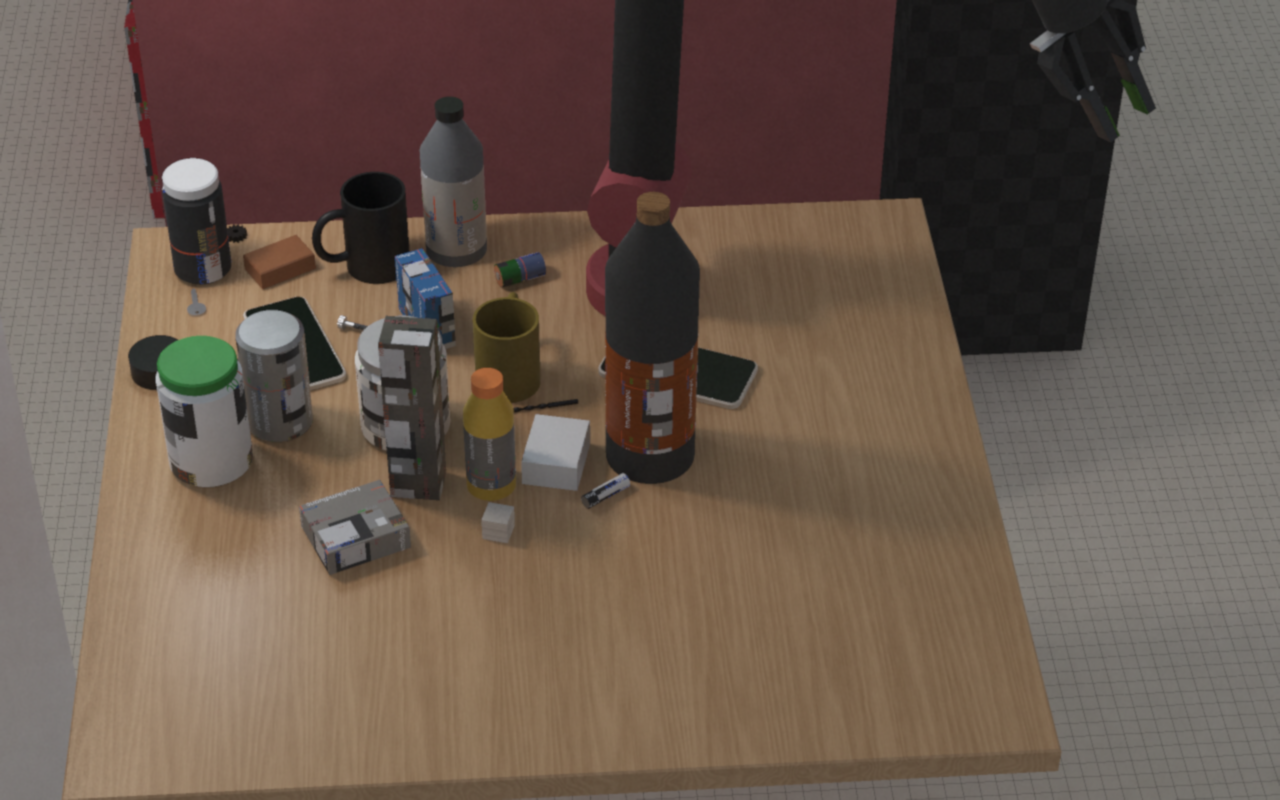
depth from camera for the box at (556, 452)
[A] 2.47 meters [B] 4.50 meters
[A]
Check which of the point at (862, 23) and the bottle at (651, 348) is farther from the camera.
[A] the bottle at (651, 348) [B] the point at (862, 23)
[B]
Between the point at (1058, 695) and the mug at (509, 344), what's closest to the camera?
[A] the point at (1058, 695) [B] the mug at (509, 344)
[B]
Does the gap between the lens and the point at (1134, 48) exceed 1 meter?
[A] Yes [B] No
[A]
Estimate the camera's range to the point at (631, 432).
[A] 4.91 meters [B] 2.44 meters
[B]
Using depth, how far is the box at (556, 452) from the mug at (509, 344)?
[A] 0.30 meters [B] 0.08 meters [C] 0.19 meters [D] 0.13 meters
[D]
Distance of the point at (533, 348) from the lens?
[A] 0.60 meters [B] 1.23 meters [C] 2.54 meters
[C]
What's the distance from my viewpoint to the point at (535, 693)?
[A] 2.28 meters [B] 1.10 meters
[A]
